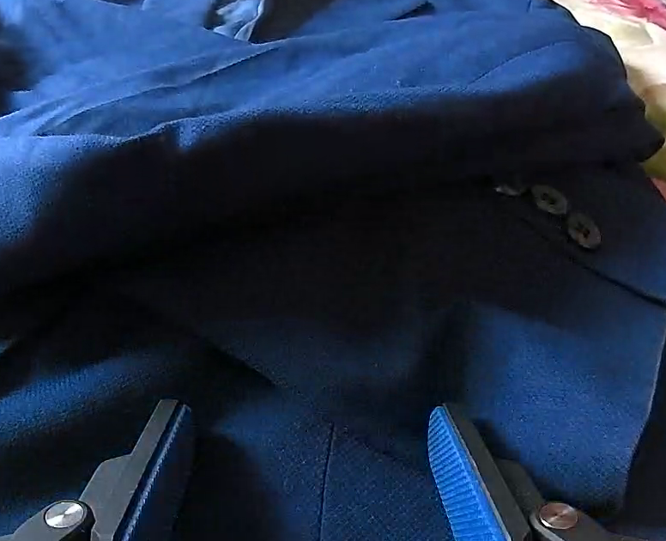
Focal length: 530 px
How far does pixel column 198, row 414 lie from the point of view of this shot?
That's 11.4 centimetres.
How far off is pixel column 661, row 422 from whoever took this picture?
About 11.2 centimetres.
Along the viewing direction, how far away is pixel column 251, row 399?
Somewhere near 11.7 centimetres.
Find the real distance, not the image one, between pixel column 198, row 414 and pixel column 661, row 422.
About 11.4 centimetres, straight-line.
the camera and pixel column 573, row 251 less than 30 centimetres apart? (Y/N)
Y.
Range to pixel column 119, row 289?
I'd estimate 12.3 centimetres.
